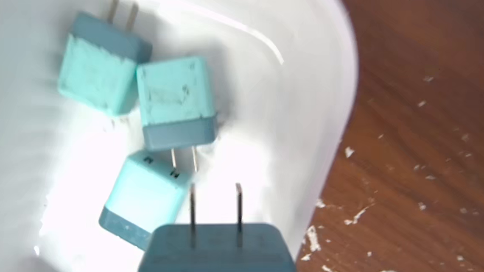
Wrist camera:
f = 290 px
width of the turquoise cube-shaped plastic plug at <147, 197>?
[a] 2.6 in
[b] 1.6 in
[c] 4.2 in
[d] 1.0 in
[b] 1.6 in
Compute the depth of the white tray at <26, 271> in camera coordinates.
[a] 8.1 in
[b] 2.3 in
[c] 15.2 in
[d] 4.3 in
[a] 8.1 in
Estimate how far from the lens the turquoise cube-shaped plastic plug at <147, 197> is.
[a] 6.7 in
[b] 13.3 in
[a] 6.7 in
